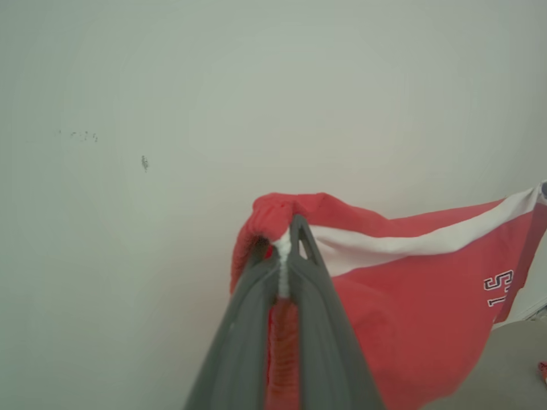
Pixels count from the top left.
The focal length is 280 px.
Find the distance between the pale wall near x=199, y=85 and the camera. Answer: ~19.9 centimetres
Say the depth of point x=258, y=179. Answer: ~24.4 centimetres
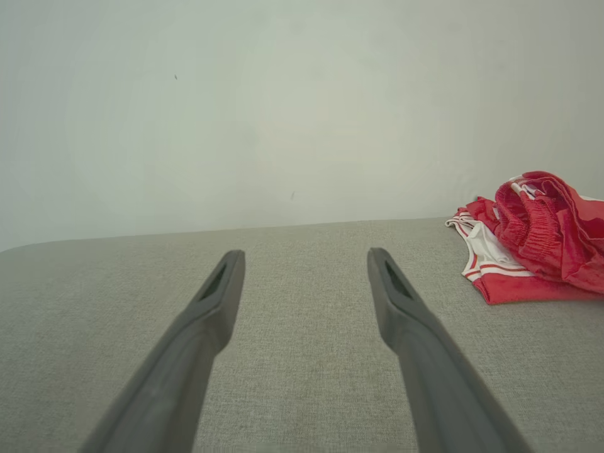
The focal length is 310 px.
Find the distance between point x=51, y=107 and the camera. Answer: ~65.0 centimetres
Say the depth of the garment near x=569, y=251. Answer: ~24.9 centimetres
